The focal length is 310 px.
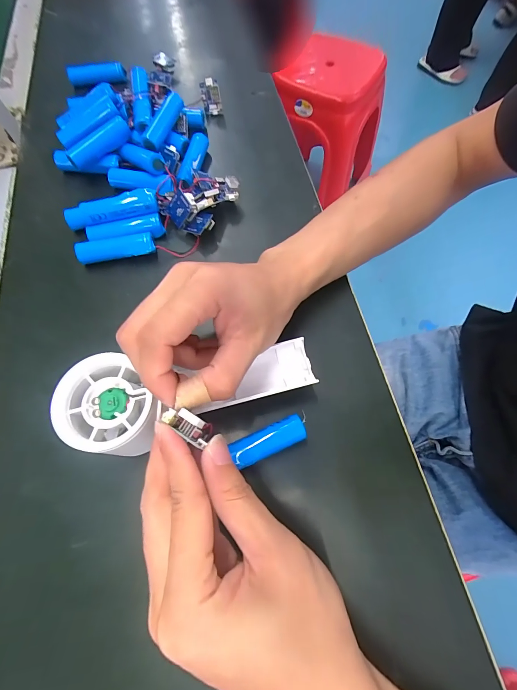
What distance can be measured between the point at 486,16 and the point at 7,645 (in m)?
2.56

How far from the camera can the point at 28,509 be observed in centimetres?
20.9

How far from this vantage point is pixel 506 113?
239mm

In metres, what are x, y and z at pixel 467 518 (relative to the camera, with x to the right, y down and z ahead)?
(0.213, 0.176, 0.319)

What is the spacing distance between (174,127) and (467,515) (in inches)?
19.87

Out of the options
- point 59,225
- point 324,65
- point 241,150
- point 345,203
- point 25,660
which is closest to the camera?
point 25,660

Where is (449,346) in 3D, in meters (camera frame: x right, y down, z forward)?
(0.241, 0.001, 0.394)

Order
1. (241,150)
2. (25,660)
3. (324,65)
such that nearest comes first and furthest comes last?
(25,660) → (241,150) → (324,65)

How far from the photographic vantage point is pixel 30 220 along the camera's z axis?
0.32 metres

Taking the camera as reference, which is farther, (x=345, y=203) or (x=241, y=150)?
(x=241, y=150)

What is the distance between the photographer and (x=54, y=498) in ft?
0.69

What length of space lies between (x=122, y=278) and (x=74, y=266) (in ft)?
0.17

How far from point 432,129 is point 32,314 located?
2640mm

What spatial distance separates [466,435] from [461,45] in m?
2.03

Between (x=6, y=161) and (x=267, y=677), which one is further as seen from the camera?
(x=6, y=161)

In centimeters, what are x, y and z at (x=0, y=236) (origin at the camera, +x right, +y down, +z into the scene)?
(-25.0, -10.5, 30.3)

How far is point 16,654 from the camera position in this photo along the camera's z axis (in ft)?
0.60

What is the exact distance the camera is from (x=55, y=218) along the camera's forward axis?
314 mm

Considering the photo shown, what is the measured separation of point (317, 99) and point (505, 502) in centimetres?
97.3

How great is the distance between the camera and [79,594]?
19.8 cm

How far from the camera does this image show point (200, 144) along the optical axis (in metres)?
0.32

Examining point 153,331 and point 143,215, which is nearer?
point 153,331

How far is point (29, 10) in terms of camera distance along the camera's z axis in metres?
0.47
